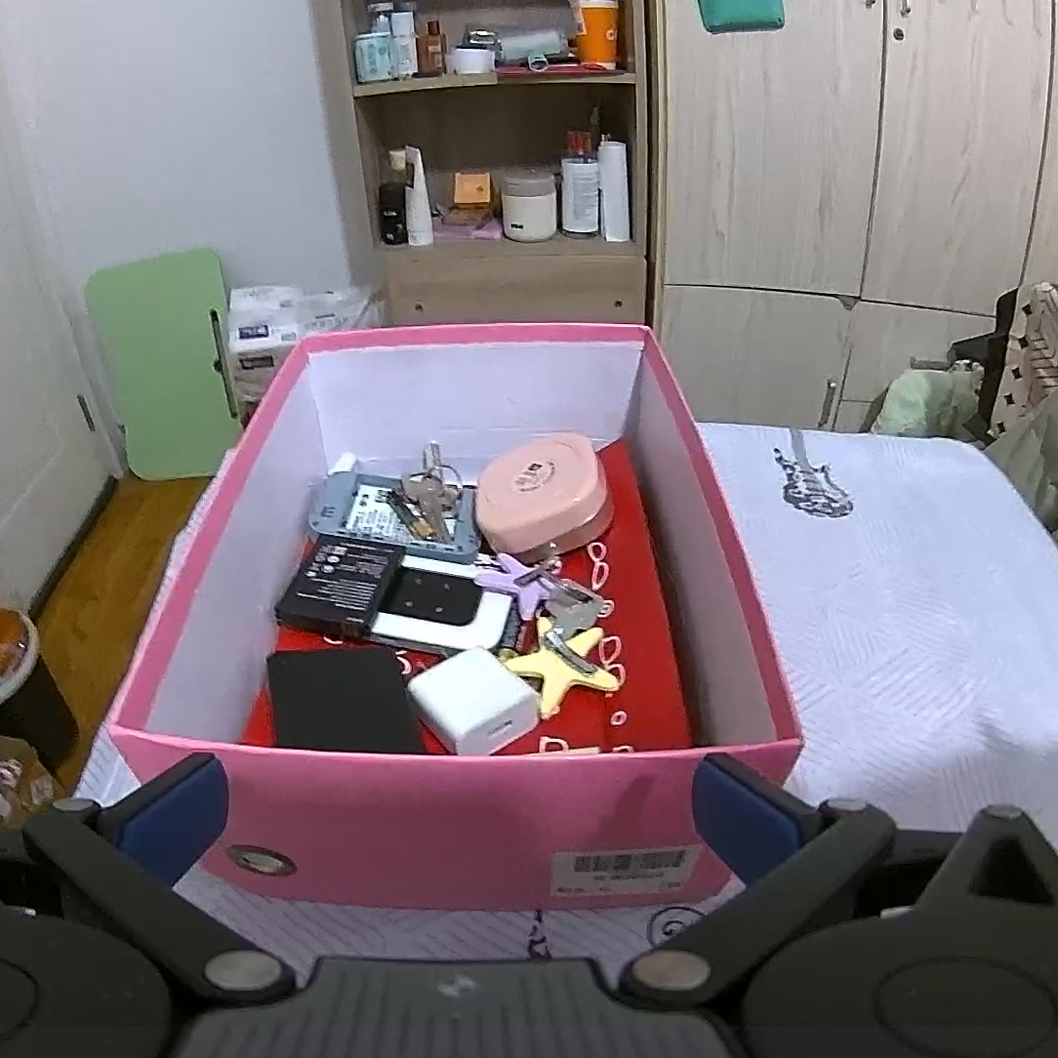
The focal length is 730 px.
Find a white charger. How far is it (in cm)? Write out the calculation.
Position in the image: (470, 698)
Opposite edges: (430, 728), (520, 678)
Size in pixels = sqrt((520 - 430)**2 + (728 - 678)**2) = 103 px
True size ~ 4.4 cm
Depth = focal length * true size / size in pixels = 730 * 4.4 / 103 = 31.2 cm
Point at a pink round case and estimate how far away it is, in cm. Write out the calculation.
Position in the image: (541, 505)
Opposite edges: (478, 520), (605, 477)
Size in pixels = sqrt((605 - 478)**2 + (520 - 477)**2) = 134 px
True size ~ 7.3 cm
Depth = focal length * true size / size in pixels = 730 * 7.3 / 134 = 39.8 cm
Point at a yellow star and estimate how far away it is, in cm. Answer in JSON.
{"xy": [557, 676], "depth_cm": 32.6}
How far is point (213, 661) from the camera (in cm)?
28.3
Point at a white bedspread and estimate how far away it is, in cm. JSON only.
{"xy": [948, 654], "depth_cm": 33.9}
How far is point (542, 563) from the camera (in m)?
0.378
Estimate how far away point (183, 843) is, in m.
0.112
